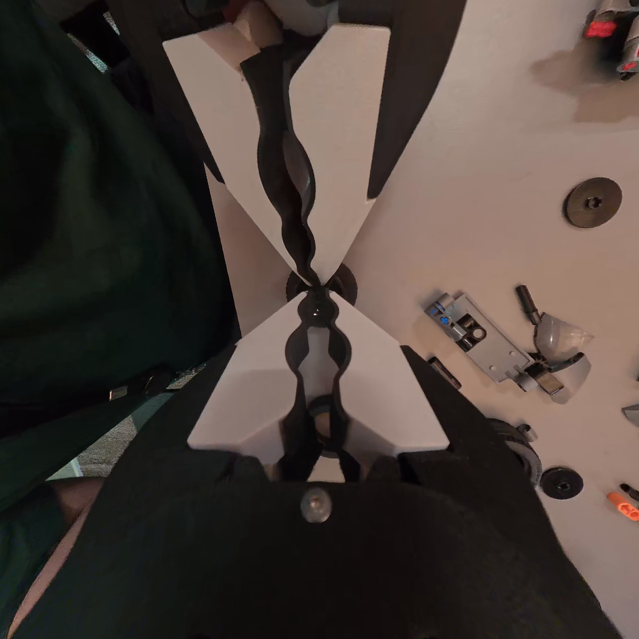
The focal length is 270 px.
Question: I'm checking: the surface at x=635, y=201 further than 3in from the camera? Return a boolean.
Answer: True

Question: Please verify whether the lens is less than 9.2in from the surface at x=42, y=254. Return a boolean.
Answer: True

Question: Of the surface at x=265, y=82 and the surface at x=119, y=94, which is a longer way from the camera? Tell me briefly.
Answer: The surface at x=119, y=94 is further away.

